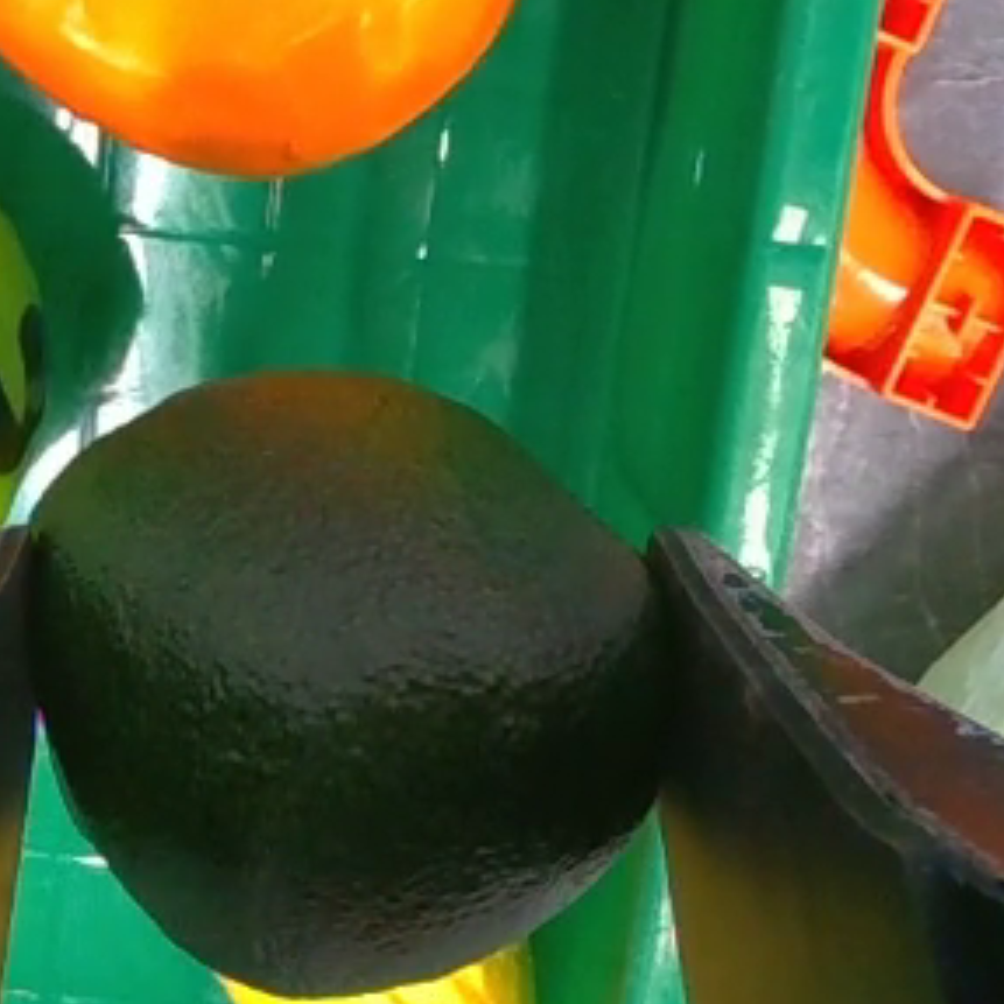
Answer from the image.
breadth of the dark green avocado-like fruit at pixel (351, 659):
5.2 centimeters.
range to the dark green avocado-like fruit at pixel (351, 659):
11.8 centimeters.
